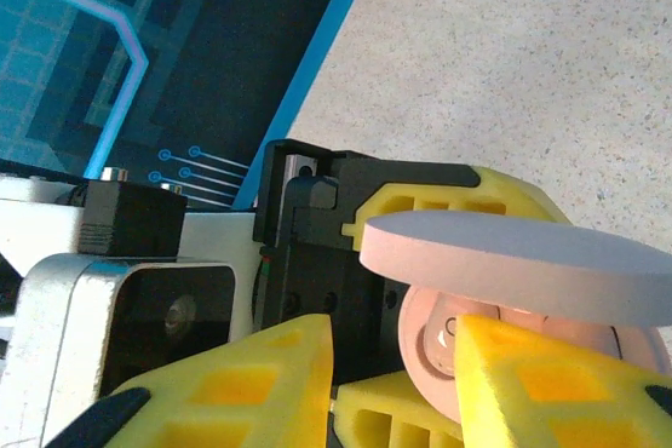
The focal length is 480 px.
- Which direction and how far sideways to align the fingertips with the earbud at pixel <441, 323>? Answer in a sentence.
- The lateral move that lines the hand up with the earbud at pixel <441, 323> is 0.010 metres right.
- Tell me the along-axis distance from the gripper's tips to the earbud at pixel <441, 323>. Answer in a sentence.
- Projected onto the approach axis, the distance from the fingertips to the earbud at pixel <441, 323> comes to 0.005 metres.
